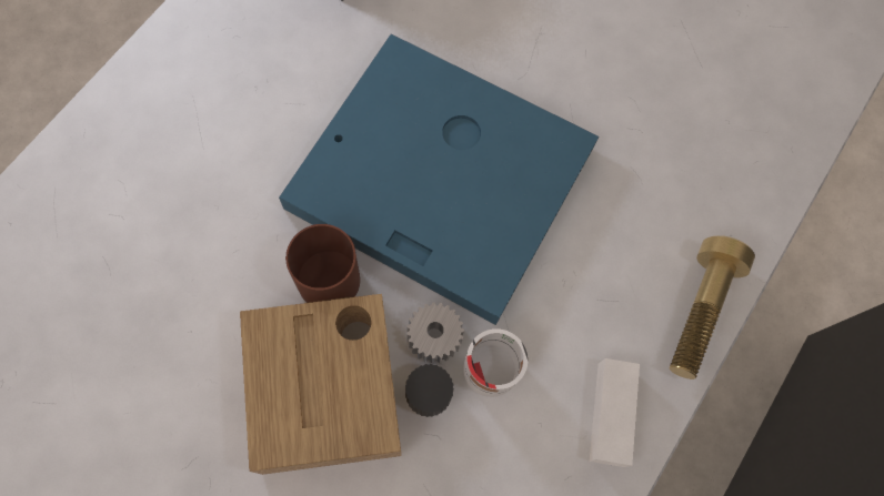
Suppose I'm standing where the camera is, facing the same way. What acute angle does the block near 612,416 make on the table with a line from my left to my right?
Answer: About 81 degrees.
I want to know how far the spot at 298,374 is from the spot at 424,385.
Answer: About 3in.
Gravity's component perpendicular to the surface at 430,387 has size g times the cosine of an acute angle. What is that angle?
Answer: About 0 degrees.
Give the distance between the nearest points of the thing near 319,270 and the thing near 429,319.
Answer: About 2in.
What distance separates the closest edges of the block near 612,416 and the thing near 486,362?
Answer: About 2in.
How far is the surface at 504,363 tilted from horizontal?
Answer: About 0 degrees.
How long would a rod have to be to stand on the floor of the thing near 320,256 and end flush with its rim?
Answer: About 2in.
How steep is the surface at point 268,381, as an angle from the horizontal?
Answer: About 0 degrees.
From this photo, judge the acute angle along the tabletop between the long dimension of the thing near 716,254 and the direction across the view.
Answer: About 65 degrees.
